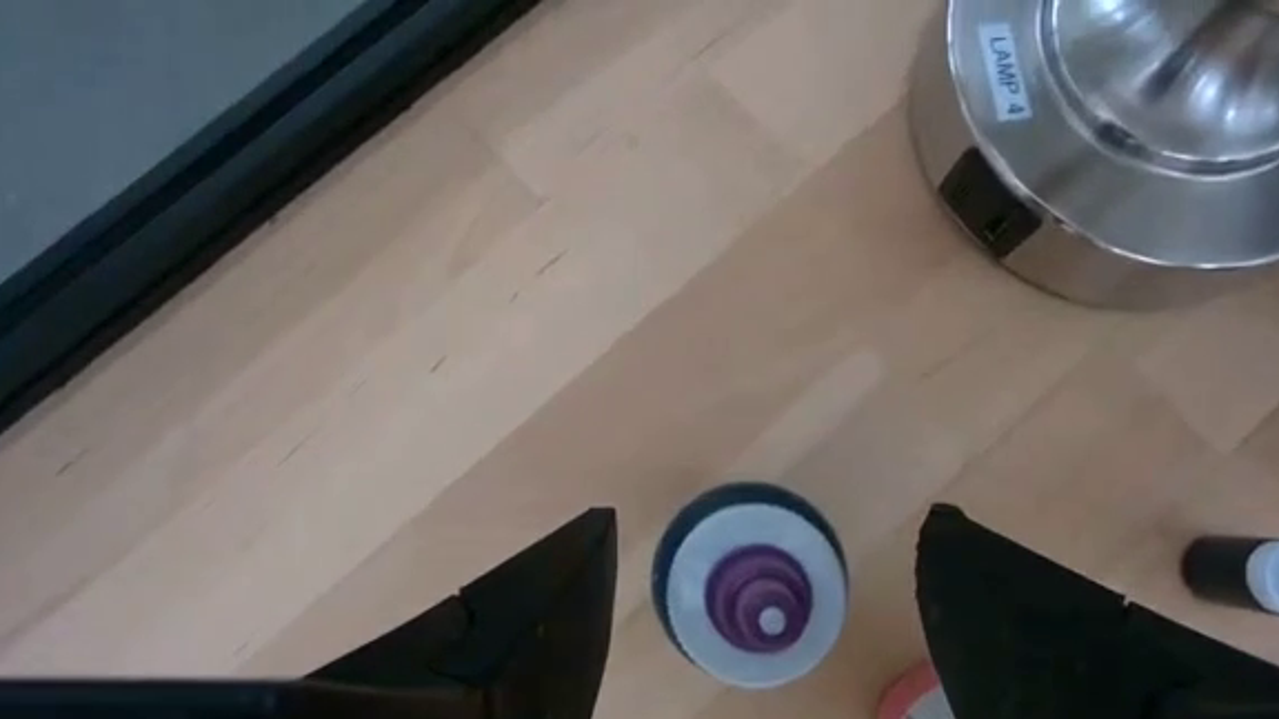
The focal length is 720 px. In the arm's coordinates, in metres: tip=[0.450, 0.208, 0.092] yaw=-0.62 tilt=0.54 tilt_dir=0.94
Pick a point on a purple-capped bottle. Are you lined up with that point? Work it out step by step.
Purple-capped bottle: at (758, 604)
Going straight down, the gripper lands at: (767, 531)
Error right in the image ~ -0.002 m
Error up in the image ~ -0.011 m
Image right, in the arm's axes = (cos(yaw), sin(yaw)) = (cos(-0.62), sin(-0.62)) = (0.814, -0.581)
Image up, in the arm's axes = (-sin(yaw), cos(yaw)) = (0.581, 0.814)
Move = error right * image right + error up * image up = -0.002 * (0.814, -0.581) + (-0.011) * (0.581, 0.814) = (-0.008, -0.008) m
New position = tip + move = (0.450, 0.208) + (-0.008, -0.008) = (0.442, 0.200) m
Distance to move = sqrt((-0.008)**2 + (-0.008)**2) = 0.011 m
Lined up (within 0.02 m)? 0.011 < 0.02, so yes
